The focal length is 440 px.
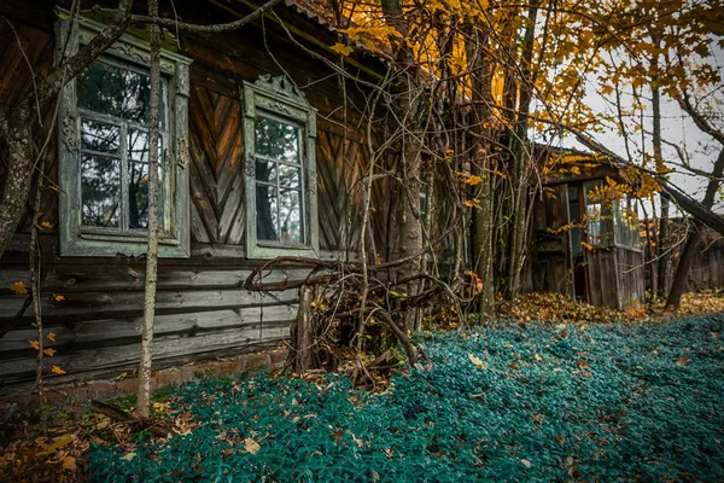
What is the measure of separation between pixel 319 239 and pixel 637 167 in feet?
12.6

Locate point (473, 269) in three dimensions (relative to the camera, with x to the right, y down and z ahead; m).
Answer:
(2.16, 0.55, 8.45)

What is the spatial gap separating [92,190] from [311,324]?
235 centimetres

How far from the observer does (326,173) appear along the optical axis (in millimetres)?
6332

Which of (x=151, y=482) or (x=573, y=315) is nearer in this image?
(x=151, y=482)

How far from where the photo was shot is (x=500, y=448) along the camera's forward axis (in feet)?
8.18

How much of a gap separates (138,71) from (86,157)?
1.05 meters

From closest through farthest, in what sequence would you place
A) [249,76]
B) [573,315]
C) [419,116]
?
[419,116] < [249,76] < [573,315]

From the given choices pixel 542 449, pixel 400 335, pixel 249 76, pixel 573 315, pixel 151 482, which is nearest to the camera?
pixel 151 482

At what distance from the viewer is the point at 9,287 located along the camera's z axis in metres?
3.32

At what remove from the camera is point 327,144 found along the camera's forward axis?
642 centimetres

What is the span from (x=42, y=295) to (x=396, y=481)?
3.17 meters

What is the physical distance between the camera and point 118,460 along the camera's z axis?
2.23 meters

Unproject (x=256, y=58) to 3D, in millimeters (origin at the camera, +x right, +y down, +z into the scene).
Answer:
(-1338, -2317, 5531)

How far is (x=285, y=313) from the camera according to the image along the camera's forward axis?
18.6 ft

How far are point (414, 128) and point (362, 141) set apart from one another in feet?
8.41

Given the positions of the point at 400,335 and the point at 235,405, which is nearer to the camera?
the point at 235,405

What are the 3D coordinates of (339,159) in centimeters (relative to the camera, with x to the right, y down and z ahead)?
(-34, -123, 661)

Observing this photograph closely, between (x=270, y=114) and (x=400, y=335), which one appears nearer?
(x=400, y=335)

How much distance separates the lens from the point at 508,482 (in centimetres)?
216

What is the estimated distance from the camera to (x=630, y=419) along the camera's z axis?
294 cm

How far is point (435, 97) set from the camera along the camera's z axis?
15.0ft

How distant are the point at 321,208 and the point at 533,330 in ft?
10.8
